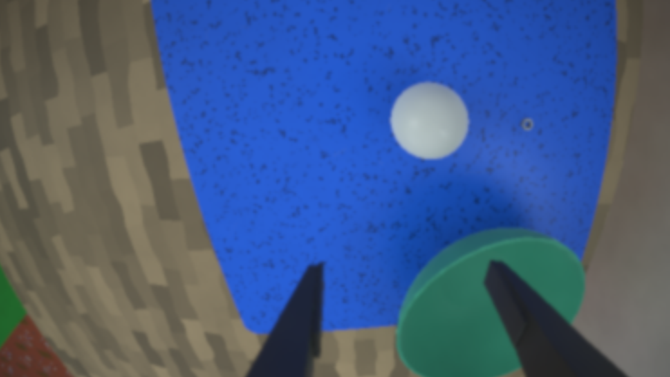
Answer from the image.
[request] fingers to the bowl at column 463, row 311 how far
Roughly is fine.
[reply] About 27 cm.
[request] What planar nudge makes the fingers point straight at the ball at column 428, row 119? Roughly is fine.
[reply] 3 cm to the right, 4 cm up.
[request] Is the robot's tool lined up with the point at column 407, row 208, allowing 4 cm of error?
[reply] No.
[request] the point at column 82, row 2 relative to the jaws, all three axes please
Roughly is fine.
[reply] 26 cm to the left, 16 cm up, 17 cm forward.
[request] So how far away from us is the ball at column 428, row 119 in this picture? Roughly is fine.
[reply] About 21 cm.
